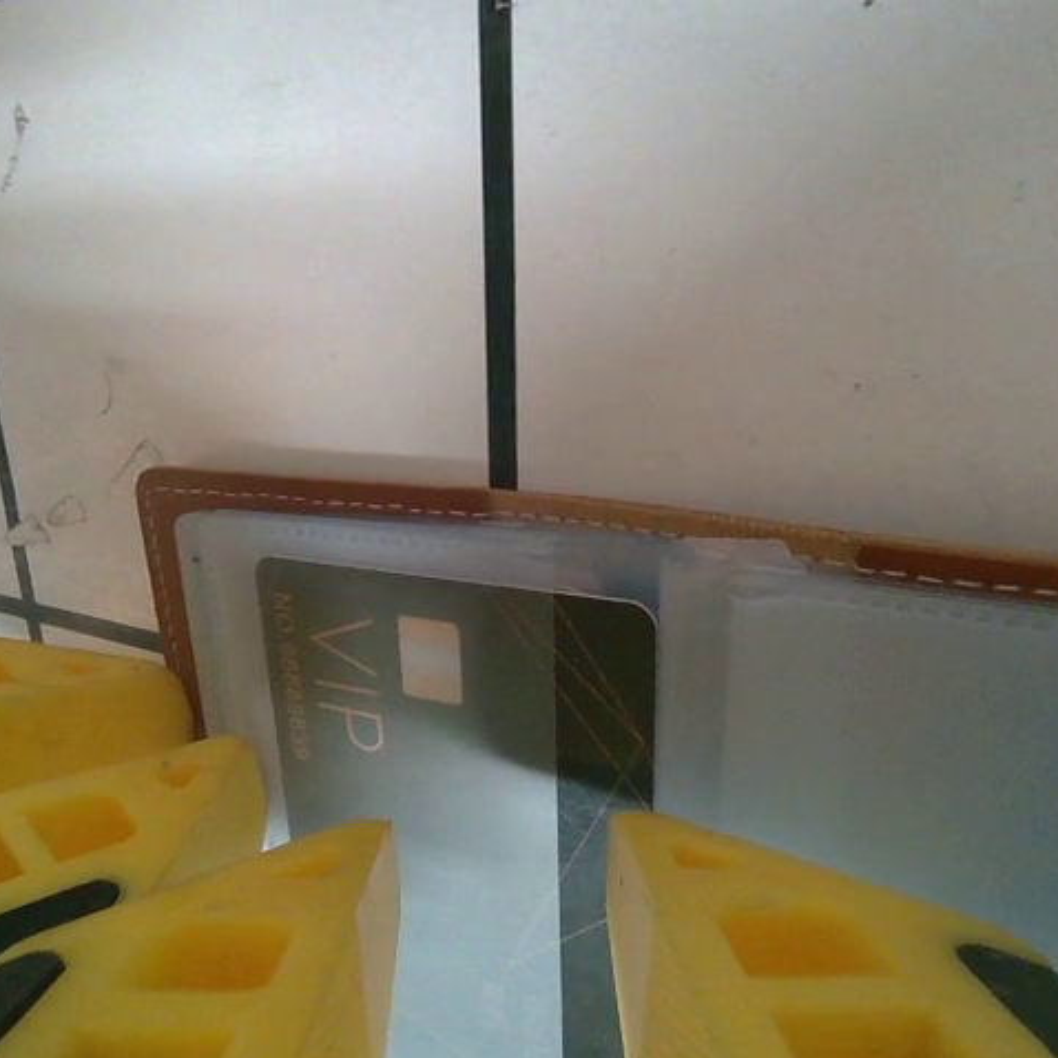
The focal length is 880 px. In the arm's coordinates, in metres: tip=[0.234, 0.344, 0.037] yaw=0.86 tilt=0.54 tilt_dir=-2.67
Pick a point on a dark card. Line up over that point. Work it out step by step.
Dark card: pixel (439, 665)
Going straight down, the gripper lands at: (557, 797)
Error right in the picture: about -0.016 m
Error up in the picture: about 0.014 m
Picture right, in the arm's axes = (cos(yaw), sin(yaw)) = (cos(0.86), sin(0.86)) = (0.652, 0.758)
Picture up, in the arm's axes = (-sin(yaw), cos(yaw)) = (-0.758, 0.652)
Move = error right * picture right + error up * picture up = -0.016 * (0.652, 0.758) + 0.014 * (-0.758, 0.652) = (-0.021, -0.003) m
New position = tip + move = (0.234, 0.344) + (-0.021, -0.003) = (0.213, 0.341) m
Length of the move = sqrt((-0.021)^2 + (-0.003)^2) = 0.021 m
Already lined up (within 0.02 m)? 0.021 >= 0.02, so no
